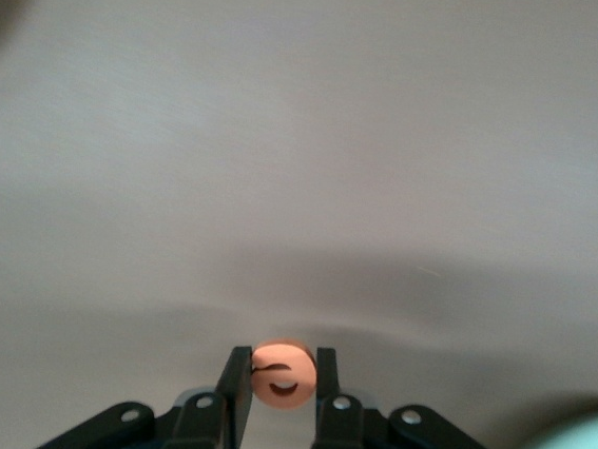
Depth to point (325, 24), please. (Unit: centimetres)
About 21.6 centimetres
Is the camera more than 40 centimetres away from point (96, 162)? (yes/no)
No
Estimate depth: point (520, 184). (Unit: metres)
About 0.221 metres
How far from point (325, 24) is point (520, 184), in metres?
About 0.138 metres
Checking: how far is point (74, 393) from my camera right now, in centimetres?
About 23.2 centimetres
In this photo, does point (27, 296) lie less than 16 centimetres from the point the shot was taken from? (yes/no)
No
